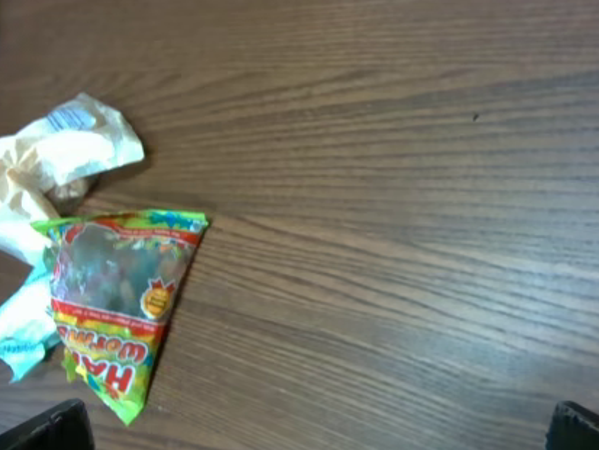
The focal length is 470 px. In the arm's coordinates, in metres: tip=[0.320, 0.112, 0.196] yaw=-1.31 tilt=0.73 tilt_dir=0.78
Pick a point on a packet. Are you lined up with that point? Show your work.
Packet: pixel (119, 256)
Where the gripper would land if lowered vertically: (457, 371)
Error right in the picture ≈ -0.245 m
Error up in the picture ≈ 0.080 m
Picture right, in the arm's axes = (cos(yaw), sin(yaw)) = (cos(-1.31), sin(-1.31)) = (0.258, -0.966)
Picture up, in the arm's axes = (-sin(yaw), cos(yaw)) = (0.966, 0.258)
Move = error right · picture right + error up · picture up = -0.245 · (0.258, -0.966) + 0.080 · (0.966, 0.258) = (0.014, 0.257) m
Goal = tip + move = (0.320, 0.112) + (0.014, 0.257) = (0.334, 0.369) m
Length of the move = √(0.014² + 0.257²) = 0.257 m
Lined up (within 0.02 m)? 0.257 ≥ 0.02, so no
